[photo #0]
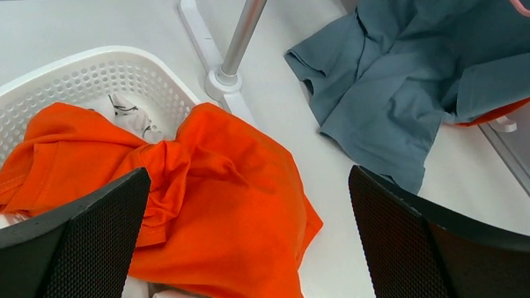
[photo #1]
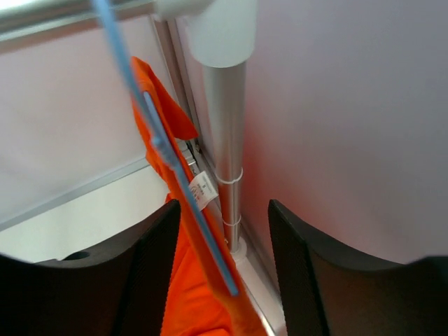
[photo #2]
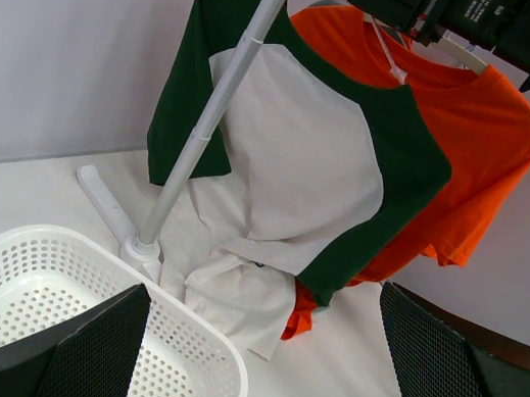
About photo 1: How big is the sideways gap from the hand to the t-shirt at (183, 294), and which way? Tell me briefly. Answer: I'd say 7.9 cm left.
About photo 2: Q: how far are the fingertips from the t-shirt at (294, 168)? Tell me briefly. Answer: Approximately 44.4 cm.
